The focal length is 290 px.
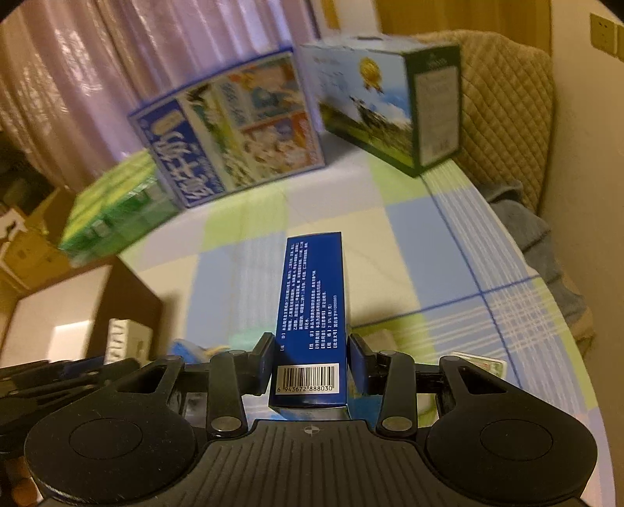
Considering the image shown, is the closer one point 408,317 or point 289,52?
point 408,317

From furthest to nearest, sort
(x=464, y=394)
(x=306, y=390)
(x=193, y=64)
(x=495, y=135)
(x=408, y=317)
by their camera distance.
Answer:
(x=193, y=64) → (x=495, y=135) → (x=408, y=317) → (x=306, y=390) → (x=464, y=394)

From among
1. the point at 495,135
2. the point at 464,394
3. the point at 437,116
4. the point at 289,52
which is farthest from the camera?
the point at 495,135

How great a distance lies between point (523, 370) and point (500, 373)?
5.2cm

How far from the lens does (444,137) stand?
1.309 ft

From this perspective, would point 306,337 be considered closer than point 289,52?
Yes

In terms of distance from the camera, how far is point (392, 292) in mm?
326

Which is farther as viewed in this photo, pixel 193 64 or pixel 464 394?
pixel 193 64

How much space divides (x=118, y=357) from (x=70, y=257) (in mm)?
436

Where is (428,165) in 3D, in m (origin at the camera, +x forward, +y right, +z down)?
(0.423, 0.189, -0.168)

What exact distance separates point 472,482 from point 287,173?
516 millimetres

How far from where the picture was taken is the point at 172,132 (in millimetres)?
399

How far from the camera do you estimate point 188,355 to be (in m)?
0.293

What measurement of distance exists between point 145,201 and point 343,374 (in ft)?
1.682

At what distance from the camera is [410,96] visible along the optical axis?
319mm

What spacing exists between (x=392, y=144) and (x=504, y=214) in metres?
0.327

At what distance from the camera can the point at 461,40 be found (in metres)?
0.391

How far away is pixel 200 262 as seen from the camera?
17.10 inches

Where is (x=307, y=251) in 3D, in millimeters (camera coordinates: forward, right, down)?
(166, -2, -10)

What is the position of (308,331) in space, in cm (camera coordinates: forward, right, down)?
(13.4, -0.1, 2.8)

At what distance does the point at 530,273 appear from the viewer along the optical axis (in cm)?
28.6

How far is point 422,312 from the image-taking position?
0.301 metres

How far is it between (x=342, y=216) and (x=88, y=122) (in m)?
1.590
